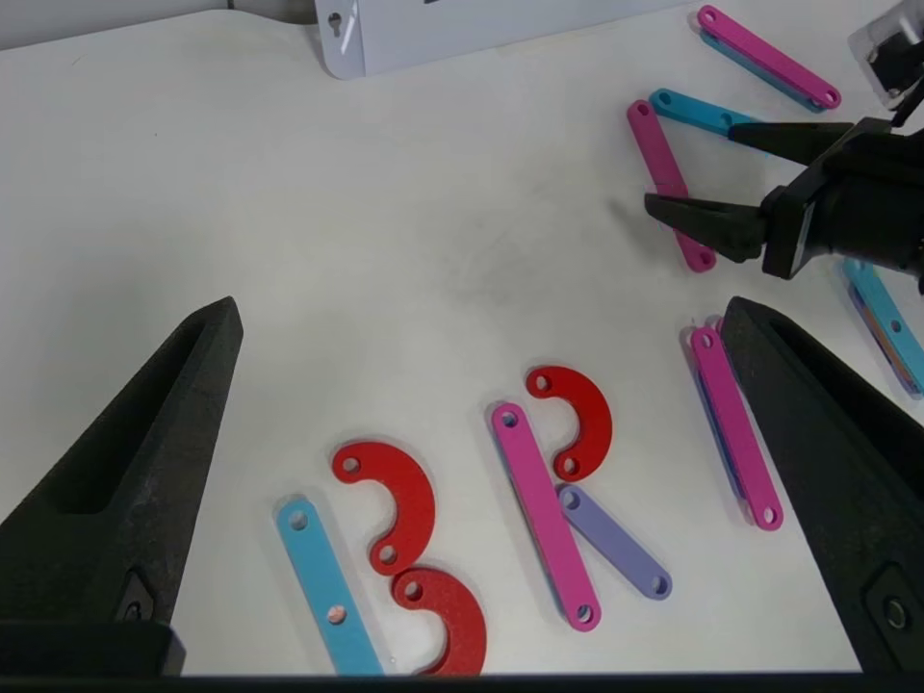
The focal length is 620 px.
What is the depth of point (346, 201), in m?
0.373
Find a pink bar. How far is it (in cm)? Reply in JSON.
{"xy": [529, 473], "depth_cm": 34.7}
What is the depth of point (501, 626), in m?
0.335
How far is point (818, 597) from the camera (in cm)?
38.3
